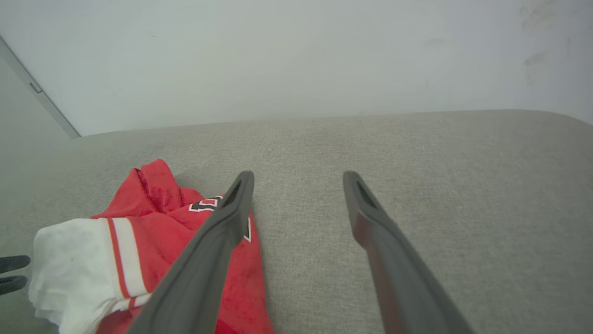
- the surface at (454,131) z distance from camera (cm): 31
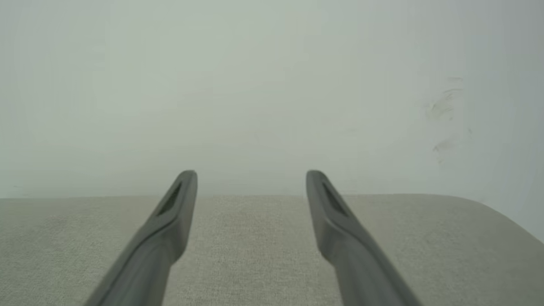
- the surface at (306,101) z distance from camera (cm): 60
